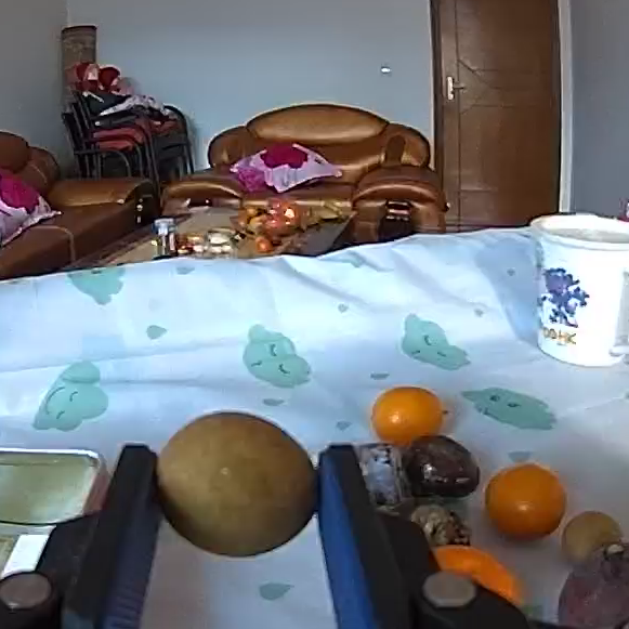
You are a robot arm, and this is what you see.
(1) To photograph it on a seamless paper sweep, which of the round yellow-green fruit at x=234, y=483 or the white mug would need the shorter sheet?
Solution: the round yellow-green fruit
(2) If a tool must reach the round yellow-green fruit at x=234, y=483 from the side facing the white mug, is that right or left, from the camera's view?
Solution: right
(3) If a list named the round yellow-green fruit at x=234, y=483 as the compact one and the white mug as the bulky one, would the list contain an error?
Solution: no
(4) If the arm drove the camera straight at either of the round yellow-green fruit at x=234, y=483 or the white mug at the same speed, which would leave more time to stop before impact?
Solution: the white mug
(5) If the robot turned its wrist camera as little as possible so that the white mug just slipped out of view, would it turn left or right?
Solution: left
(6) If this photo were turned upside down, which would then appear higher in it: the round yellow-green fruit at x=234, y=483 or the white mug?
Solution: the round yellow-green fruit
